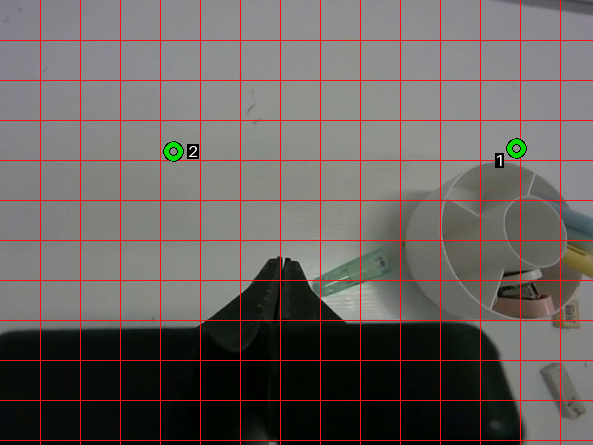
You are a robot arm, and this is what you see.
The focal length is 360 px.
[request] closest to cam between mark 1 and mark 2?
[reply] mark 2
